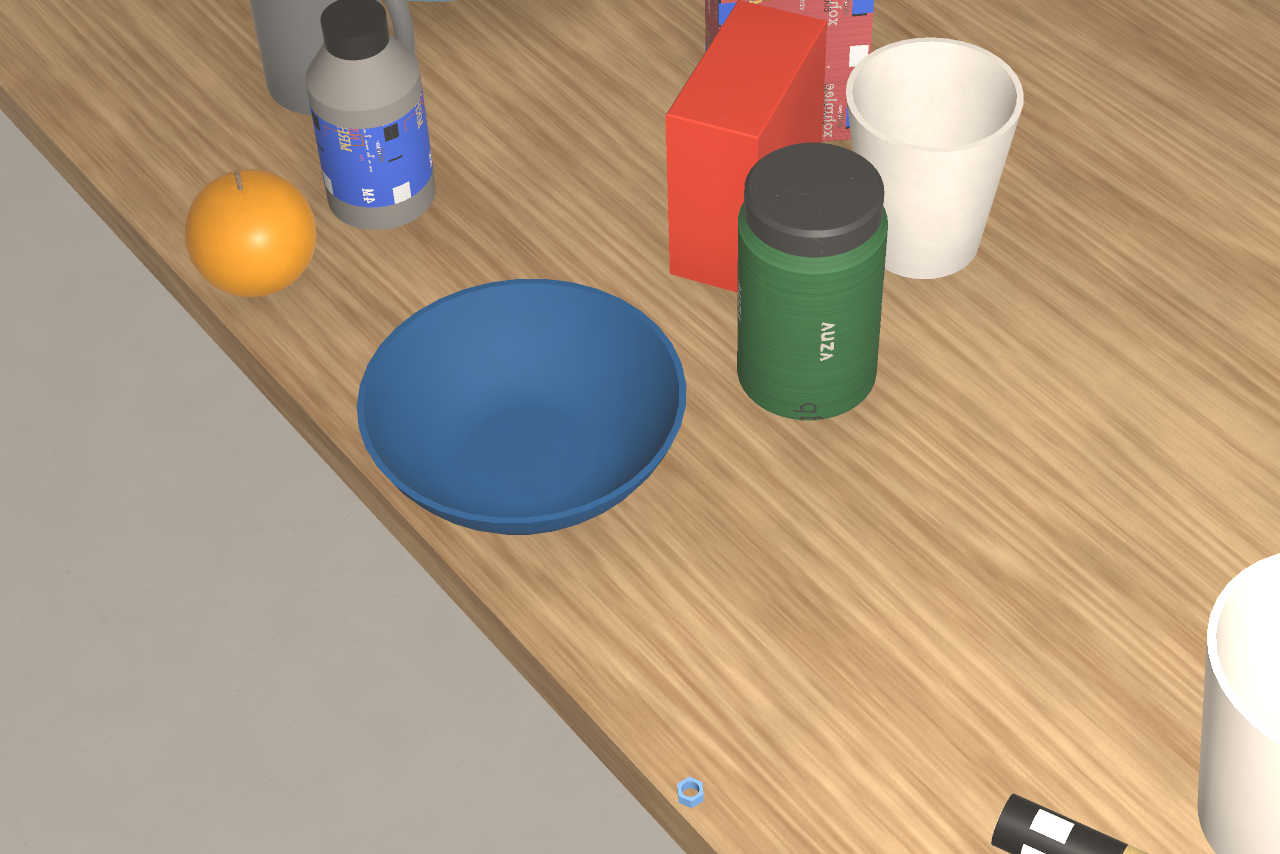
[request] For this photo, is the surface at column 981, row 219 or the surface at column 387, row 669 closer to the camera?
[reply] the surface at column 981, row 219
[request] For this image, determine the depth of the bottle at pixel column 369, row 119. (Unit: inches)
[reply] 39.2in
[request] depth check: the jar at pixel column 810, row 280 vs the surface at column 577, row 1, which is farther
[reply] the surface at column 577, row 1
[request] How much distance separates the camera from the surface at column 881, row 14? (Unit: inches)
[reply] 45.1in
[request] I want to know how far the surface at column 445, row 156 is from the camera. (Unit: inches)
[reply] 42.6in
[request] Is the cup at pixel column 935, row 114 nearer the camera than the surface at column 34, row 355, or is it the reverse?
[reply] the cup at pixel column 935, row 114
